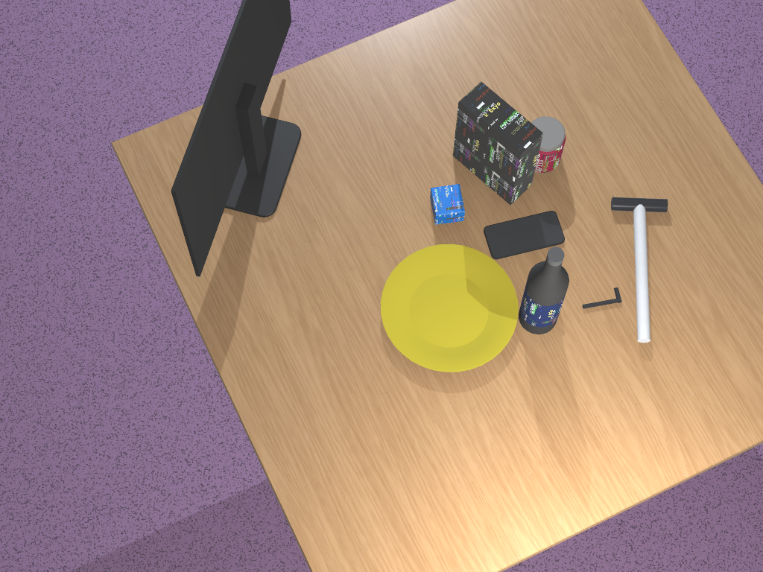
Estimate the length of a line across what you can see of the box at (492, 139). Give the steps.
True size ~ 20.5 cm
Endpoints: (457, 110), (533, 174)
Size in pixels = sqrt((533 - 457)**2 + (174 - 110)**2) = 99 px
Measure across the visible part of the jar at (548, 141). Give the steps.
True size ~ 11.4 cm
Endpoints: (547, 116), (551, 170)
Size in pixels = sqrt((551 - 547)**2 + (170 - 116)**2) = 54 px
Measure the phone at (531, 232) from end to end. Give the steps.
True size ~ 15.2 cm
Endpoints: (487, 243), (560, 226)
Size in pixels = sqrt((560 - 487)**2 + (243 - 226)**2) = 75 px
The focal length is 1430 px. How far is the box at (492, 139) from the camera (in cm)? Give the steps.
Distance from the camera = focal length * true size / size in pixels = 1430 * 20.5 / 99 = 296.1 cm
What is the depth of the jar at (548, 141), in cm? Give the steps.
Distance from the camera = focal length * true size / size in pixels = 1430 * 11.4 / 54 = 301.9 cm
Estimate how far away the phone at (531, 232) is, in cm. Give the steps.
Distance from the camera = focal length * true size / size in pixels = 1430 * 15.2 / 75 = 289.8 cm
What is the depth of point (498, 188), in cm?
286.9
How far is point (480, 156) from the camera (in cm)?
282.4
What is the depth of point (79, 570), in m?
3.334
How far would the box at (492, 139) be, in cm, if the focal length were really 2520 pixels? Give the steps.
Distance from the camera = focal length * true size / size in pixels = 2520 * 20.5 / 99 = 521.8 cm
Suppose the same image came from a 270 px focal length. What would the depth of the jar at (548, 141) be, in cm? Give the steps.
Distance from the camera = focal length * true size / size in pixels = 270 * 11.4 / 54 = 57.0 cm
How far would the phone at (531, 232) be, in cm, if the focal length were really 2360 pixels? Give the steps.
Distance from the camera = focal length * true size / size in pixels = 2360 * 15.2 / 75 = 478.3 cm
